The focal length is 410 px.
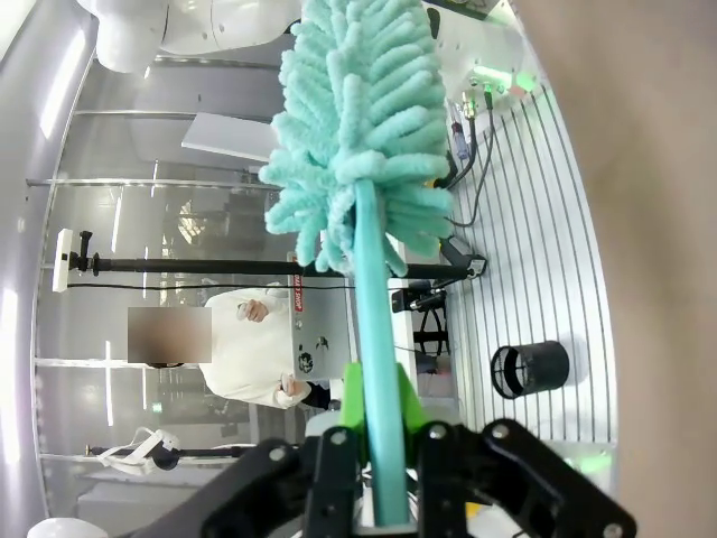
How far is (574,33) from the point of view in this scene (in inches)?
14.33

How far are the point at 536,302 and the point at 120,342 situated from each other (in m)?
2.43

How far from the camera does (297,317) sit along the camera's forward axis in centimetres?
102.9

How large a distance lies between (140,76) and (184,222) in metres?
1.35

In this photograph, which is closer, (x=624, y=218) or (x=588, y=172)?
(x=624, y=218)

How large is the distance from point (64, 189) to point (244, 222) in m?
1.35

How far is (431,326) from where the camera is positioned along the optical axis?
0.90 meters

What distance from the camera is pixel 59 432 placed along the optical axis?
1929mm

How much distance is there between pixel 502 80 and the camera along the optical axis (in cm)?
63.4

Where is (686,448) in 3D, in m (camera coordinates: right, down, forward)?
(0.290, 0.152, 0.250)

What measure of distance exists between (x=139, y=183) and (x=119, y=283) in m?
0.71

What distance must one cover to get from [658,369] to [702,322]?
64 millimetres

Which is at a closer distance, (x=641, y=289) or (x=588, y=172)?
(x=641, y=289)

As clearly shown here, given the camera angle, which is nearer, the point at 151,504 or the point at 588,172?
the point at 588,172

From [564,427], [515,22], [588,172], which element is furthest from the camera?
[515,22]

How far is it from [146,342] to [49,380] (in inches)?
54.17

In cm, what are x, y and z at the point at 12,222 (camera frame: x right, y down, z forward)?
(-215.3, -34.4, 180.7)

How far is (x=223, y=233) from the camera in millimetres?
2651

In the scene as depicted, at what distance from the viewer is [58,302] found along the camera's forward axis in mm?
2076

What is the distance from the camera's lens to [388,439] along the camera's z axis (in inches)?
4.29

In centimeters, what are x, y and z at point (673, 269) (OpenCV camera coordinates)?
(28.0, -0.8, 28.2)

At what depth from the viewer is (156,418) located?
220.8 centimetres

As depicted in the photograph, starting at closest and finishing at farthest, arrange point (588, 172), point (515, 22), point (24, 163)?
point (588, 172) → point (515, 22) → point (24, 163)
